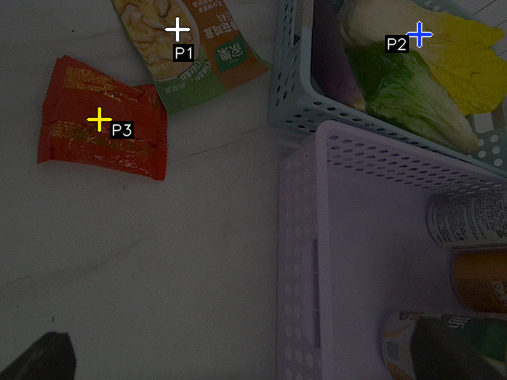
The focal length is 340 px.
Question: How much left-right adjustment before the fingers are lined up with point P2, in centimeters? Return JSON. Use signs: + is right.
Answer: {"right_cm": 22.7}

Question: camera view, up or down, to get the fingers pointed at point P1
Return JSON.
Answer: {"answer": "up"}

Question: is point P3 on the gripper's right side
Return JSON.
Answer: {"answer": false}

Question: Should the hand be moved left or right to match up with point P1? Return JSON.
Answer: {"answer": "left"}

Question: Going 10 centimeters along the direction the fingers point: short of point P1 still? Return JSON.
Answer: {"answer": true}

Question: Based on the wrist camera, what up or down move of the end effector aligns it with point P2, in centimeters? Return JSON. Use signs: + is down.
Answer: {"down_cm": -2.3}

